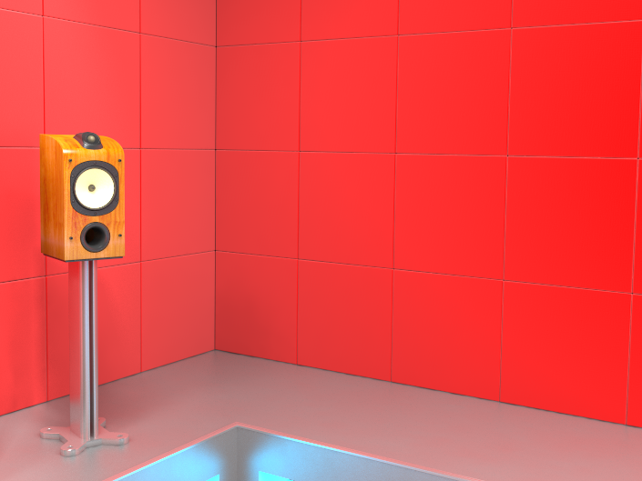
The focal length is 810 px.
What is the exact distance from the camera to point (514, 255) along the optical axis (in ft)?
10.5

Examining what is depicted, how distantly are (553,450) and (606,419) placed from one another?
0.41 m

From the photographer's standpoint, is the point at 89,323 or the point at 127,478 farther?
the point at 89,323

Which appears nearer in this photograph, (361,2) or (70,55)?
(70,55)

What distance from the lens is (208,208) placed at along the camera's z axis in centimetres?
396

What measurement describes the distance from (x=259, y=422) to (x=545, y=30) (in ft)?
6.02

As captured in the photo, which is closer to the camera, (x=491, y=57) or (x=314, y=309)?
(x=491, y=57)

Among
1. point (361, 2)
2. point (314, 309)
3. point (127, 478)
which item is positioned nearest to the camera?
point (127, 478)

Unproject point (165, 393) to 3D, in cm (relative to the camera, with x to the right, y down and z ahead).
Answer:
(-64, 63, 338)

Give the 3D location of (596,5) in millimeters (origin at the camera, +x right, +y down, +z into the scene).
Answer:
(1018, -870, 2923)

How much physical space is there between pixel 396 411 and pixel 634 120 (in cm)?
142

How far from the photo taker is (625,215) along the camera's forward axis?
294 cm

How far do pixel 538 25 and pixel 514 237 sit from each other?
0.83 metres

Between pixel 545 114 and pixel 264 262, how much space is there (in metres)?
1.51

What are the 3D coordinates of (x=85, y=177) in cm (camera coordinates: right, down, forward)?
(-76, -20, 265)

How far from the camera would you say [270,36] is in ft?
12.3

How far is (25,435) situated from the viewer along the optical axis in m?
2.88

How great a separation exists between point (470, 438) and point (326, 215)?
4.07 feet

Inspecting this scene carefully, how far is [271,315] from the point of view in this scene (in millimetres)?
3874

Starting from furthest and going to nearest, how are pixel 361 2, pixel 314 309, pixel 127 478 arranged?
pixel 314 309 > pixel 361 2 > pixel 127 478

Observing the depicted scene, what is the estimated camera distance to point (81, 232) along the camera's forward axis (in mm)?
2653

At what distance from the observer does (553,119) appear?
120 inches

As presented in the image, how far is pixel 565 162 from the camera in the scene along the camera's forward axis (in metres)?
3.04
